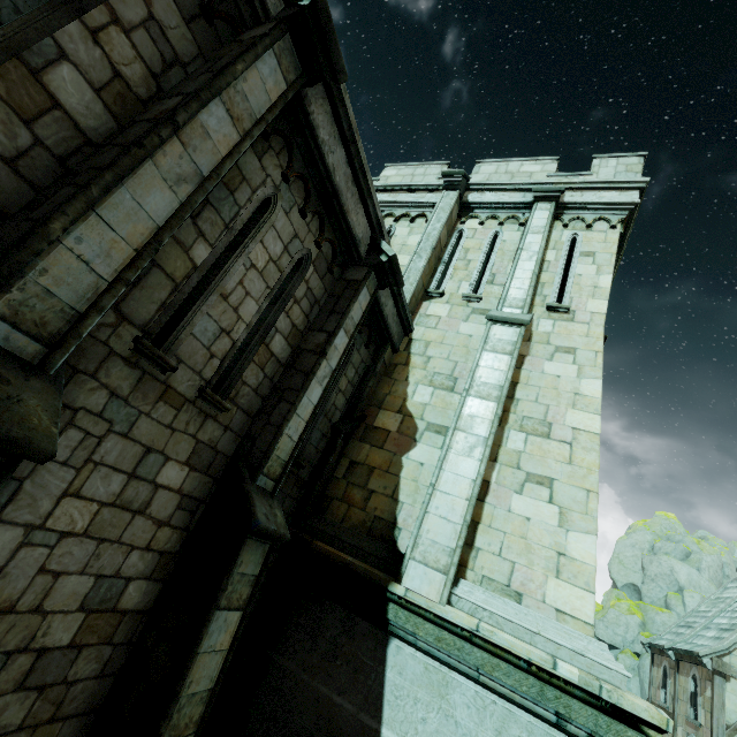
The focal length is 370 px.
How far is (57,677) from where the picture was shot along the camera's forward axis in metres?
3.28

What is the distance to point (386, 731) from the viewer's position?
4848 mm

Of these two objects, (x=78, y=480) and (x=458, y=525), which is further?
(x=458, y=525)

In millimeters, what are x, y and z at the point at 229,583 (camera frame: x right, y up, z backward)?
(-1555, -2406, -4129)

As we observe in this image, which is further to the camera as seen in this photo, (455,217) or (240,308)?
(455,217)

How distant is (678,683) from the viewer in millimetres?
19781

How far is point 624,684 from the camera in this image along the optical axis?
4398mm

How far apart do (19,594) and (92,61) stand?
4.18m

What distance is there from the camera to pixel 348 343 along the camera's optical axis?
6.07 meters

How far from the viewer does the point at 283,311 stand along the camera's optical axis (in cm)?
524

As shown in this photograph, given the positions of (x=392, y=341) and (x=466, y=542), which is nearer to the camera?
(x=466, y=542)

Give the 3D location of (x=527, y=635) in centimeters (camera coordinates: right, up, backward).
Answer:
(211, -353, -488)

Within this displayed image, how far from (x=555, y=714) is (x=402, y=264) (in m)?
9.44

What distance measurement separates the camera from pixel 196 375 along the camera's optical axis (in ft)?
13.7

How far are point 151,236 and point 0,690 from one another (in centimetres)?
378

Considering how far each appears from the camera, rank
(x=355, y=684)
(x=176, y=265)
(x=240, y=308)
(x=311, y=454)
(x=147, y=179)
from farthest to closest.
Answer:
(x=311, y=454) → (x=355, y=684) → (x=240, y=308) → (x=176, y=265) → (x=147, y=179)

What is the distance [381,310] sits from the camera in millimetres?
7480

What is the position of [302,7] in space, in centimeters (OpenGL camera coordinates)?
(-64, 351, -358)

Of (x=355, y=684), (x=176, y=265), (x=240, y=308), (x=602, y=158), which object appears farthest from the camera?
(x=602, y=158)

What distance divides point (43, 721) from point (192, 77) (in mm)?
5833

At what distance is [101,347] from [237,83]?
2.67 metres

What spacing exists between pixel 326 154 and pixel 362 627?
681 cm

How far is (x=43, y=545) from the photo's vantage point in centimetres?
304
